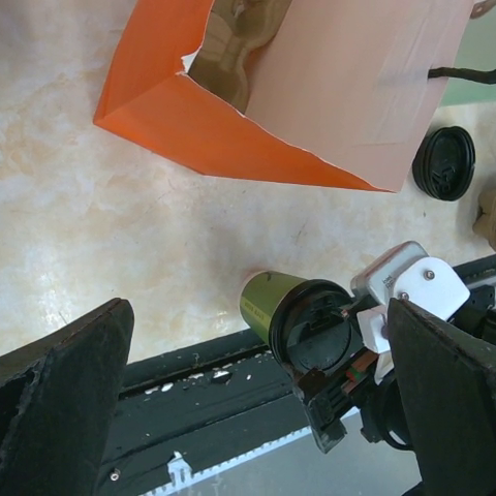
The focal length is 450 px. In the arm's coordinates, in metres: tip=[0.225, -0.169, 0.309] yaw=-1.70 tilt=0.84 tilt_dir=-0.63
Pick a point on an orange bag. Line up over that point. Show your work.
Orange bag: at (332, 126)
Spot straight below the gripper: (105, 224)
Error right in the picture ~ 0.107 m
Error up in the picture ~ 0.073 m
Picture right, in the arm's axes = (cos(yaw), sin(yaw)) = (cos(-1.70), sin(-1.70)) = (-0.129, -0.992)
Picture up, in the arm's axes = (-sin(yaw), cos(yaw)) = (0.992, -0.129)
Move = error right * picture right + error up * picture up = 0.107 * (-0.129, -0.992) + 0.073 * (0.992, -0.129) = (0.059, -0.116) m
Target = tip + move = (0.225, -0.169) + (0.059, -0.116) = (0.284, -0.285) m
Length of the move = sqrt(0.059**2 + (-0.116)**2) = 0.130 m
Already lined up (within 0.02 m)? 0.130 >= 0.02, so no
